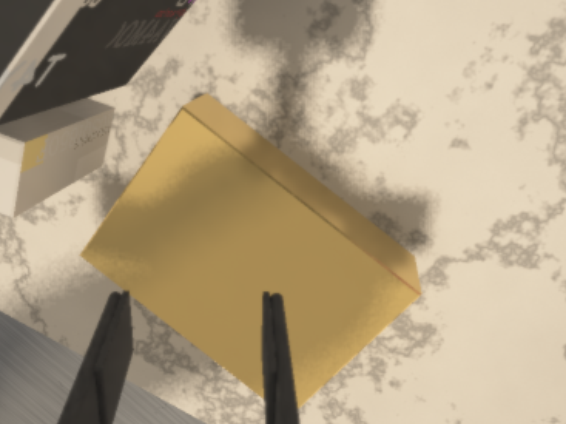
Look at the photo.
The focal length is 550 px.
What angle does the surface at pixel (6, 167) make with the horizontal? ~0 degrees
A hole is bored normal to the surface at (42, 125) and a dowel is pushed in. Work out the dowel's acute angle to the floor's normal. ~90 degrees
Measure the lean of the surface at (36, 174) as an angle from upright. ~0 degrees
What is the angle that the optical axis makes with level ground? ~68 degrees
